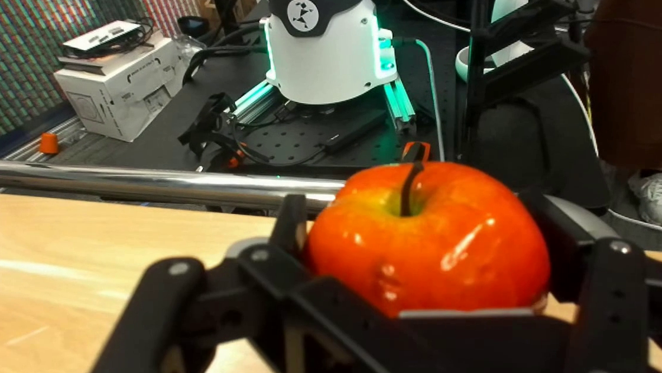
What's the depth of the spot at pixel (34,29) in this frame? Reply in plain English. The estimated depth of the spot at pixel (34,29) from the camera is 2100 mm.
the spot at pixel (81,206) or the apple at pixel (431,252) nearer to camera
Reply in plain English. When the spot at pixel (81,206) and the apple at pixel (431,252) are compared by distance to the camera, the closer is the apple at pixel (431,252).
Range to the spot at pixel (463,257)? Reply in plain English. The camera is separated from the spot at pixel (463,257) by 116 mm.
Say which is more distant from the camera: the spot at pixel (12,209) or the spot at pixel (564,145). Reply in plain English. Between the spot at pixel (12,209) and the spot at pixel (564,145), the object deeper in the scene is the spot at pixel (564,145).
